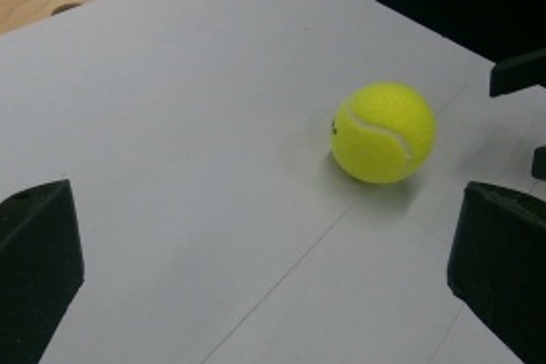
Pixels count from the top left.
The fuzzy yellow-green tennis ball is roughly 6.2 cm across.
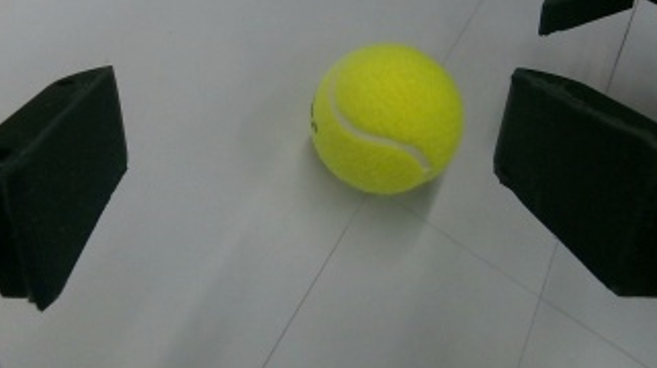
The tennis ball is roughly 6.2 cm across.
